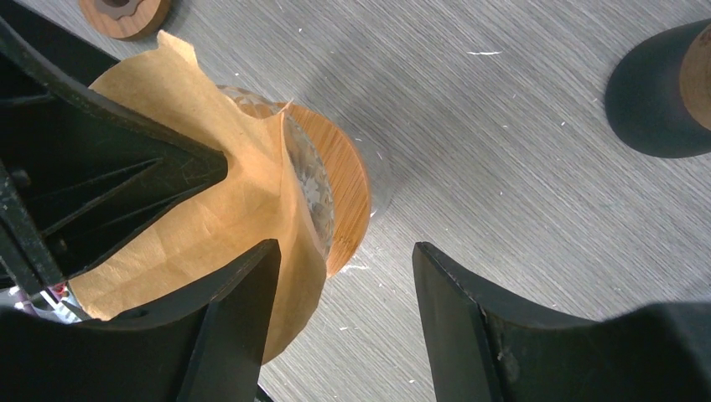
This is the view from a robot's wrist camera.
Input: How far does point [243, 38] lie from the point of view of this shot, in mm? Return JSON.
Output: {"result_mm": 336}
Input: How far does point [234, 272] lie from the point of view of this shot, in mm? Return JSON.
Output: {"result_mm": 106}
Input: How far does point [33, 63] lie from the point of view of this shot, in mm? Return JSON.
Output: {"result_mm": 86}
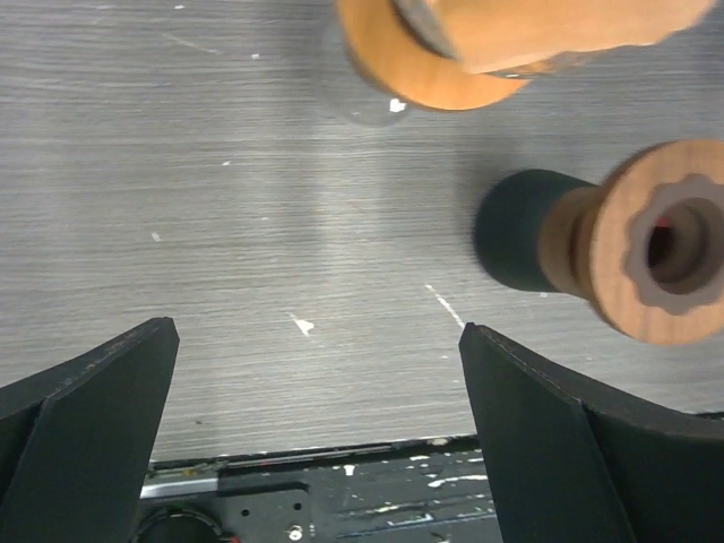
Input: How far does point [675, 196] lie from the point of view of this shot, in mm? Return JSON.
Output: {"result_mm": 236}
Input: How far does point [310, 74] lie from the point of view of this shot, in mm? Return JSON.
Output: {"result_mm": 329}
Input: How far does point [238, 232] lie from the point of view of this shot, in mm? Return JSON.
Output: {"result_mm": 336}
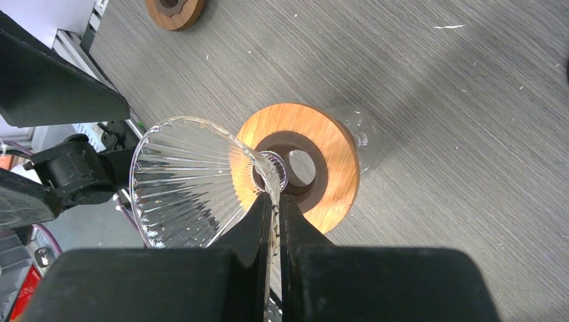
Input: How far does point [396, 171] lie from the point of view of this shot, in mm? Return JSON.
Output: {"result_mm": 313}
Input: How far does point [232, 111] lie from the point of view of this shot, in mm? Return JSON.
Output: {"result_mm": 397}
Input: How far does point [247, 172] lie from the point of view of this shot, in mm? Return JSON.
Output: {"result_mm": 199}
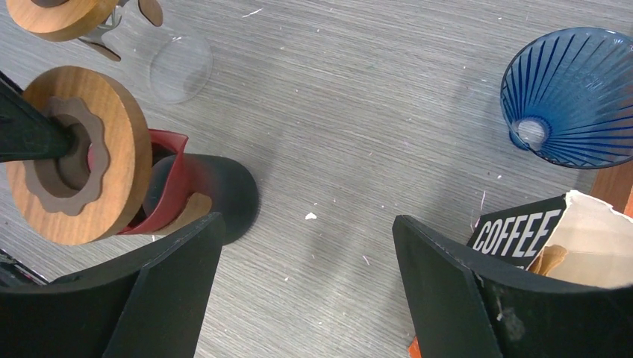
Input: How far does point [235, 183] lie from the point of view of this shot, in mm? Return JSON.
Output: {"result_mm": 292}
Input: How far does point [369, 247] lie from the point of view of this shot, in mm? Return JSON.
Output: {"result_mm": 293}
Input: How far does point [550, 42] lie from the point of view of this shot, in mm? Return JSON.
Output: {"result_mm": 216}
